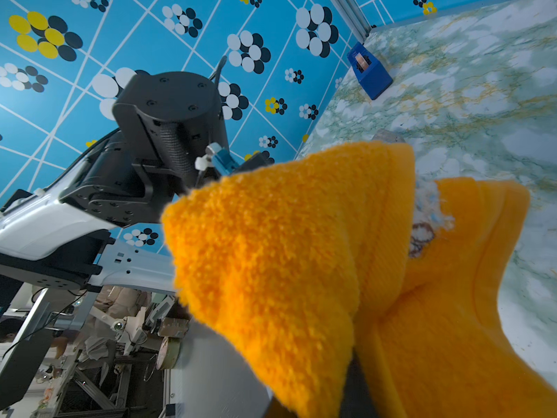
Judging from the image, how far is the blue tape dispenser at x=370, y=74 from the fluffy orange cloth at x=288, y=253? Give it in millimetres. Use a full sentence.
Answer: The estimated distance from the fluffy orange cloth at x=288, y=253 to the blue tape dispenser at x=370, y=74 is 569mm.
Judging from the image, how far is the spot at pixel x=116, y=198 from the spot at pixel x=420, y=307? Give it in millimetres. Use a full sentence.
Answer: The estimated distance from the spot at pixel x=420, y=307 to the spot at pixel x=116, y=198 is 249mm.
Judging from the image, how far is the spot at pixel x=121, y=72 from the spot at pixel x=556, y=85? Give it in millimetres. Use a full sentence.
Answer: The estimated distance from the spot at pixel x=556, y=85 to the spot at pixel x=121, y=72 is 828mm.
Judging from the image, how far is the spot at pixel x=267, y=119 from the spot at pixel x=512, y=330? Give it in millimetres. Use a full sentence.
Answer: The estimated distance from the spot at pixel x=512, y=330 to the spot at pixel x=267, y=119 is 701mm.
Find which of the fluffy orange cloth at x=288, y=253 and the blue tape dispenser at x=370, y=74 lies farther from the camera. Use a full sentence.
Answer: In this photo, of the fluffy orange cloth at x=288, y=253 and the blue tape dispenser at x=370, y=74, the more distant one is the blue tape dispenser.
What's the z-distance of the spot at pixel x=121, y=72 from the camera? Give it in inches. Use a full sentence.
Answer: Measured from the camera, the spot at pixel x=121, y=72 is 23.7in away.
